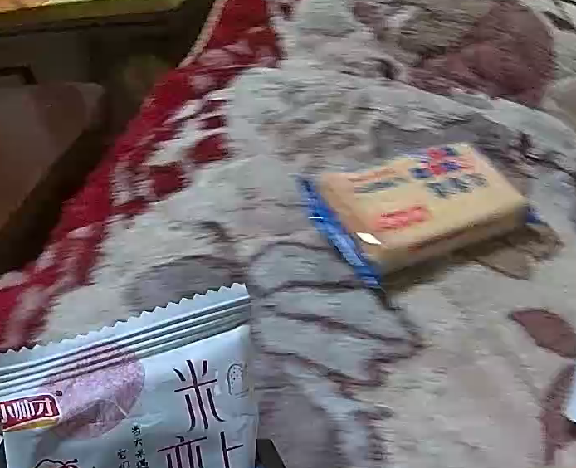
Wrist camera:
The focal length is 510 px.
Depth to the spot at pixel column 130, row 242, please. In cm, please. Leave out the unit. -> 26.3
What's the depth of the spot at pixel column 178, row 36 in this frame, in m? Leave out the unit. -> 0.537
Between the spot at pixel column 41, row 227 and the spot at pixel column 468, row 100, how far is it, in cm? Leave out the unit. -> 31.8
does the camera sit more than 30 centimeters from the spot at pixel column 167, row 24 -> yes
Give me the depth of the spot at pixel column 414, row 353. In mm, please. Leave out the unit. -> 212
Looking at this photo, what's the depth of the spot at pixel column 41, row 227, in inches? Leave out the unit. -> 11.3
